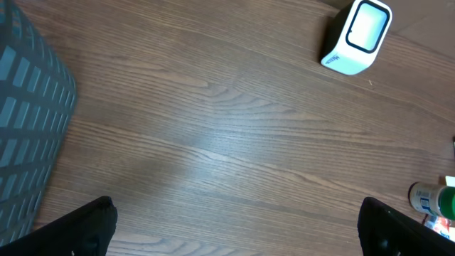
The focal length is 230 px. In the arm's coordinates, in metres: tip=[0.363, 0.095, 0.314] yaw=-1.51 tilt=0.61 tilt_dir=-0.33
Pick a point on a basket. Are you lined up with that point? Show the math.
Basket: pixel (29, 121)
Spot straight below the gripper: (181, 165)
Gap right in the picture ~ -0.161 m
Gap up in the picture ~ 0.053 m
Picture right, in the arm's axes = (cos(yaw), sin(yaw)) = (cos(-1.51), sin(-1.51)) = (0.061, -0.998)
Picture up, in the arm's axes = (-sin(yaw), cos(yaw)) = (0.998, 0.061)
Move = gap right * picture right + gap up * picture up = -0.161 * (0.061, -0.998) + 0.053 * (0.998, 0.061) = (0.043, 0.164) m
Target = tip + move = (0.363, 0.095) + (0.043, 0.164) = (0.406, 0.259) m
Length of the move = sqrt(0.043**2 + 0.164**2) = 0.170 m
Lined up (within 0.02 m)? 0.170 >= 0.02, so no
